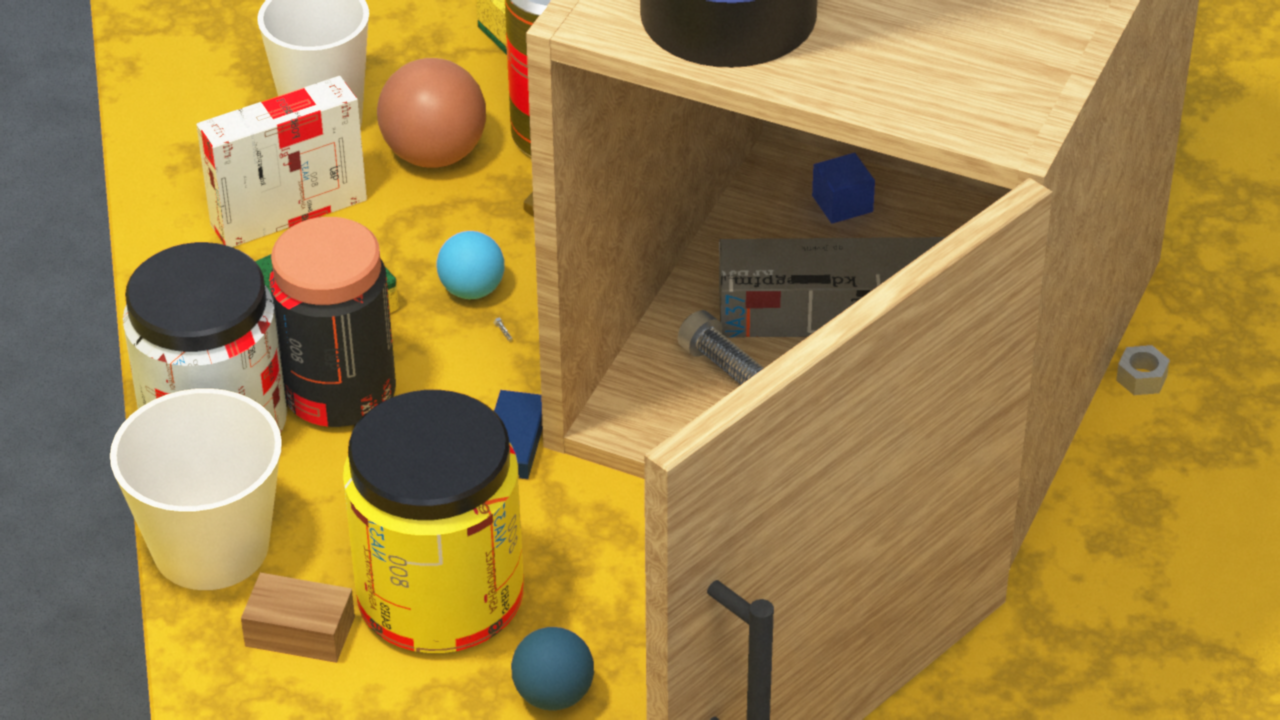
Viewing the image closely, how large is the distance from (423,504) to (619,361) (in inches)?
9.82

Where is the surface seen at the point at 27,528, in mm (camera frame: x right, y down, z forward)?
(-583, 161, 2934)

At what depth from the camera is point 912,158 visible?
146.5cm

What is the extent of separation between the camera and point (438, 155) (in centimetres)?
186.2

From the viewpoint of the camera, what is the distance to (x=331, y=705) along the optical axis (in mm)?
1591

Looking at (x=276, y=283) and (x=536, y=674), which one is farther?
(x=276, y=283)

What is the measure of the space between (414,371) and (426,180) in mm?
167

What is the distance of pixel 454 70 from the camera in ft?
6.111

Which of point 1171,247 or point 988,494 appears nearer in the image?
point 988,494

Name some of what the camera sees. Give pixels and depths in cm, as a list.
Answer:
- jar (332, 320): 167.0 cm
- cup (316, 43): 191.4 cm

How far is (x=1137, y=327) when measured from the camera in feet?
5.869

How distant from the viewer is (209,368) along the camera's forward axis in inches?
65.02

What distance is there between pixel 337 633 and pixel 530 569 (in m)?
0.116

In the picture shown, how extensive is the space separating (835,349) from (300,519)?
435mm

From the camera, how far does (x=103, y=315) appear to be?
3.144 m

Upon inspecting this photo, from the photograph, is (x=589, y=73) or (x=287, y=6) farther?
(x=287, y=6)

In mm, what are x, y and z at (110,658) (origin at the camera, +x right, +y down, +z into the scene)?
(-484, 273, 2818)

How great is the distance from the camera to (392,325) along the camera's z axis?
5.887 feet
